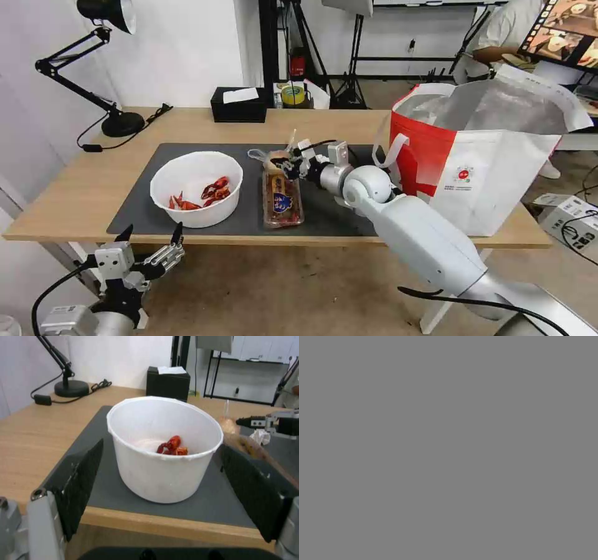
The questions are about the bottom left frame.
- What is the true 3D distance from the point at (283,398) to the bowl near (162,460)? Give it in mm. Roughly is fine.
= 2359
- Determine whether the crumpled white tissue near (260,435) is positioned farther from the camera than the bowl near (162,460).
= yes
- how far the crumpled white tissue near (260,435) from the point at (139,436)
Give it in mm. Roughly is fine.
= 381
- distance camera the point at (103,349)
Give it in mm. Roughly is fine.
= 797
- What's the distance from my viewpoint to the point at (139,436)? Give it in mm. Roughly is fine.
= 425
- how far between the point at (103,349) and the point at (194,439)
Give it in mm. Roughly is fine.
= 669
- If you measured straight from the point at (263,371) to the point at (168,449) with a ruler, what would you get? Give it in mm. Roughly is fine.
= 3419
